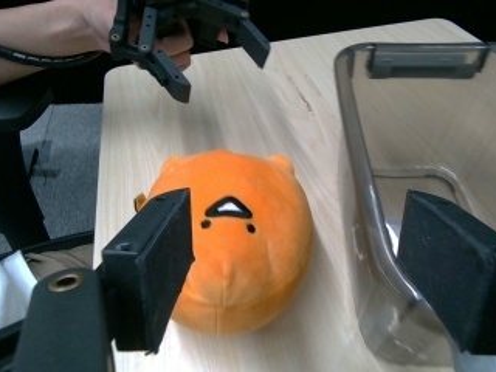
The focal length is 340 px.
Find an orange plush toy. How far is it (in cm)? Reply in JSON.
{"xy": [253, 223], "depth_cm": 20.0}
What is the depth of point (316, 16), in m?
1.163
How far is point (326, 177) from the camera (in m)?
0.360
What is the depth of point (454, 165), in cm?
35.8
